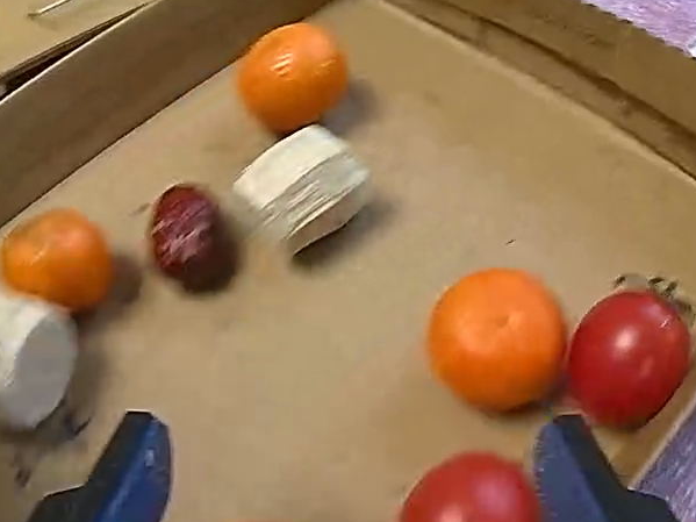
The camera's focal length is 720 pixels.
Which vertical line of a 3x3 composition grid lies farther from the red tomato at (x=468, y=517): left or right? Answer: left
In top-left-origin pixel coordinates, is the y of the red tomato at (x=468, y=517) minus the y of the orange at (x=494, y=329) negative or positive? Answer: positive
